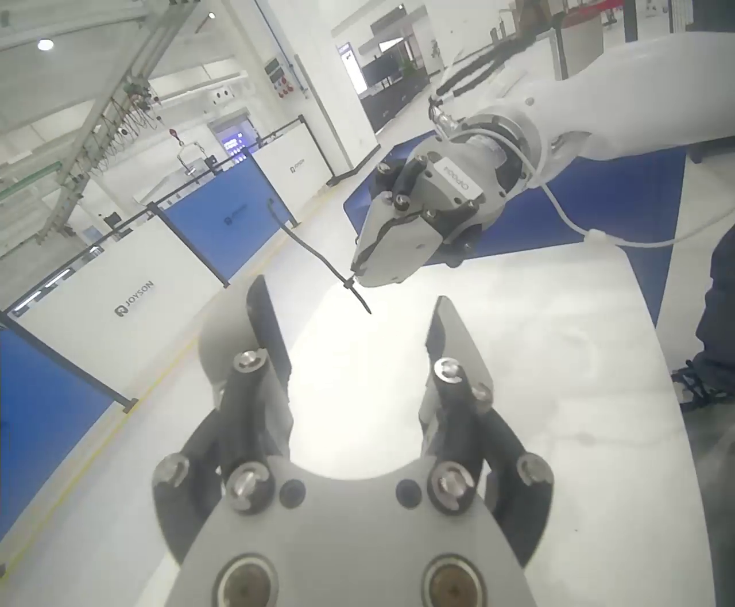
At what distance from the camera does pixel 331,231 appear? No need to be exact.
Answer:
~122 inches
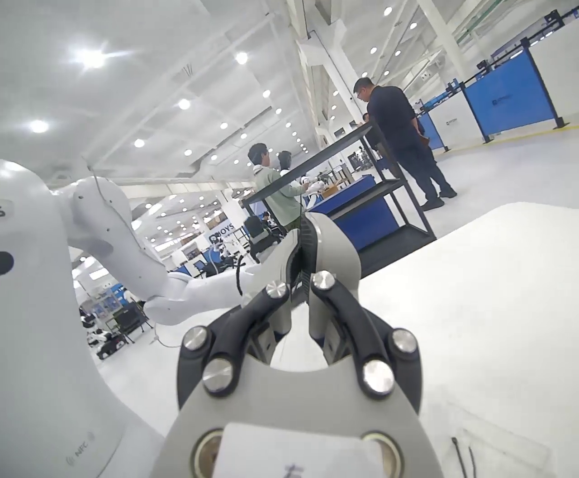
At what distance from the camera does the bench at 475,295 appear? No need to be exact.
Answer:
~14 inches
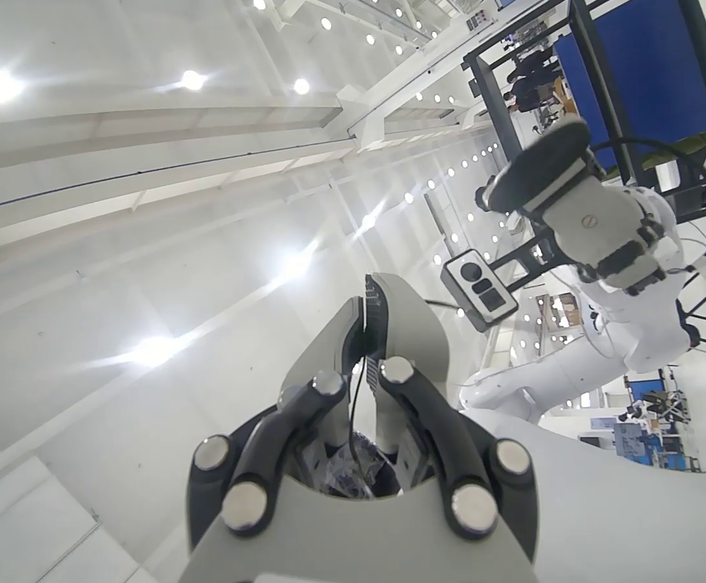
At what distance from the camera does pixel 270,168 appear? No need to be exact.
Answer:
~177 inches
